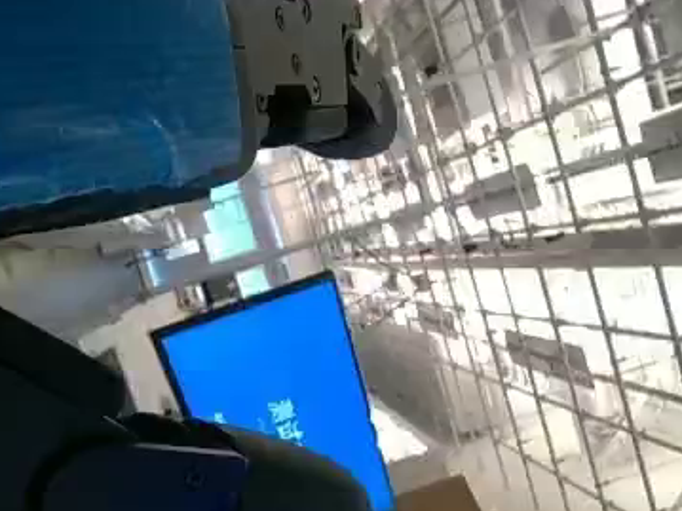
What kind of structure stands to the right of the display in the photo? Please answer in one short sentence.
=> A metal wire grid stands to the right of the display.
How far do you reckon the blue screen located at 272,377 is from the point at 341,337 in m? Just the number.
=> 0.16
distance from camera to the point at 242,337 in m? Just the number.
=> 1.40
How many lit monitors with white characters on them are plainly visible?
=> One monitor
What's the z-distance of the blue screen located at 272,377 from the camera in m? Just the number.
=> 1.43
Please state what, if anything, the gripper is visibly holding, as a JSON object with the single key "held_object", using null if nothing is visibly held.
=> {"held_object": null}
